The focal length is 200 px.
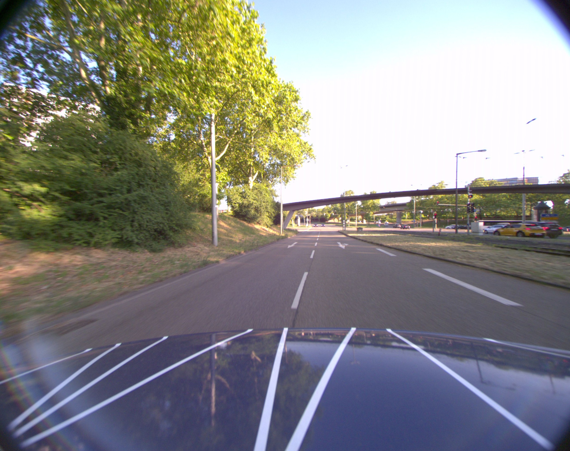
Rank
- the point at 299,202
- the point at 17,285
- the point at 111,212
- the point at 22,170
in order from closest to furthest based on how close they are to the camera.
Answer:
the point at 17,285 → the point at 22,170 → the point at 111,212 → the point at 299,202

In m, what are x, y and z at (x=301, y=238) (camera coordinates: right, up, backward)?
(1.81, -1.26, -23.55)

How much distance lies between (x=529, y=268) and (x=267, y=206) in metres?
24.1

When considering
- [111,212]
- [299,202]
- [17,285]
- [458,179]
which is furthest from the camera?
[299,202]

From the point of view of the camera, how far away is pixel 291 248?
1428 centimetres

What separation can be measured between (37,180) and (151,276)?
463cm

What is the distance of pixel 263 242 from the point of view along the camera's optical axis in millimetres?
17468

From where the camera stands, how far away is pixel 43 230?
19.9ft

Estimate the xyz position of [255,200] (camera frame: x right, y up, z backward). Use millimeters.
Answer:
(-4217, 3710, -27225)

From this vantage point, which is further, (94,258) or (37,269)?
(94,258)

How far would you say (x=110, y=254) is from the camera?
745 centimetres

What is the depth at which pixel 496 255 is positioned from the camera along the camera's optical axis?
800 cm

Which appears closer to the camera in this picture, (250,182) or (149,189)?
(149,189)

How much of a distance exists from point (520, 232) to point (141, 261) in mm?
30543

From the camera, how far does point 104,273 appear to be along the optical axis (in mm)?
6284

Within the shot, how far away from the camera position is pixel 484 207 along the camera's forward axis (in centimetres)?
6883

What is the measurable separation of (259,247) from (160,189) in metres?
7.10

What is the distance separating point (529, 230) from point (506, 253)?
16.7m

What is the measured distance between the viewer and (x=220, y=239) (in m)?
14.9

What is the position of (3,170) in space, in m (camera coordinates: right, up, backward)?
(-8.88, 1.79, -6.28)

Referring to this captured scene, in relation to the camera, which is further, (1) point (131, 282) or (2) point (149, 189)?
(2) point (149, 189)

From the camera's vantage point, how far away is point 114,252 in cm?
786

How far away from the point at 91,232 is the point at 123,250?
1.32 meters
